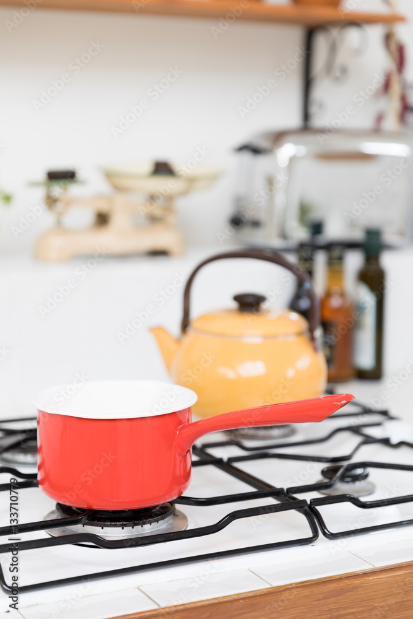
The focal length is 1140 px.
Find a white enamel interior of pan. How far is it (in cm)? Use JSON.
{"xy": [114, 399], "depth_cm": 122.2}
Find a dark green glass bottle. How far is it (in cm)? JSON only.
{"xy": [370, 311], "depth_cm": 191.4}
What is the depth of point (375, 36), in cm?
234.4
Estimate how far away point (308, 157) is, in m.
2.027
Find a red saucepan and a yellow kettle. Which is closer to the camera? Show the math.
Red saucepan: at (135, 440), depth: about 108.1 cm
Yellow kettle: at (246, 350), depth: about 140.0 cm
Compare the depths: 108.1 < 140.0
Closer to the camera: red saucepan
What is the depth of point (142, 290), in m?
1.855
